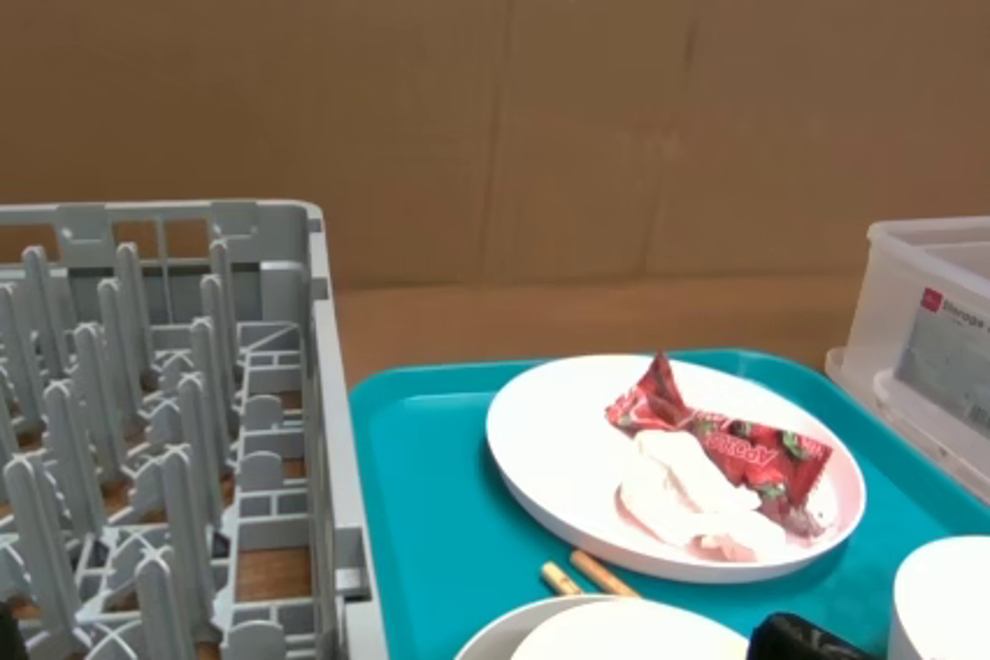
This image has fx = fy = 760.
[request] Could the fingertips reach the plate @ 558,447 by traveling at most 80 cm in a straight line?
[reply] yes
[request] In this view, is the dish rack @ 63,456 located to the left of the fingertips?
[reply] yes
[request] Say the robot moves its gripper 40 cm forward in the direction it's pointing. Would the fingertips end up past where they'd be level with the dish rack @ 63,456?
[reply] yes
